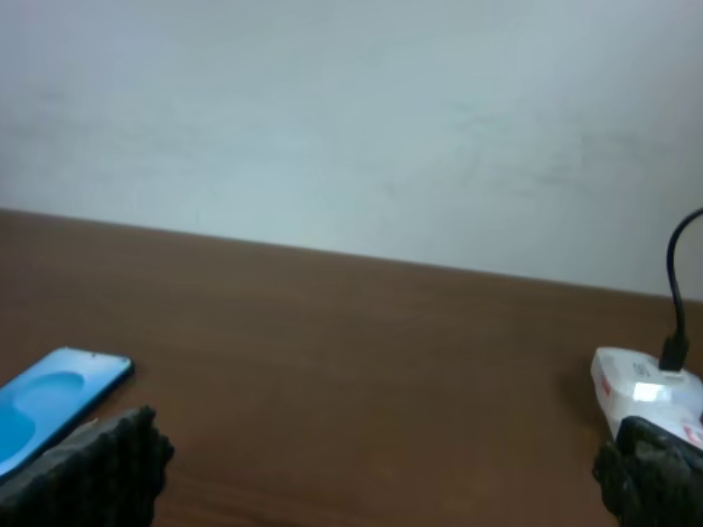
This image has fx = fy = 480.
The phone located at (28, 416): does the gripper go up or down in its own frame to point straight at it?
The gripper should go down.
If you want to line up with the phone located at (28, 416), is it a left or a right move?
For the phone located at (28, 416), it's left.
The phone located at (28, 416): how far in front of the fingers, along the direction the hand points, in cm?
18cm ahead.
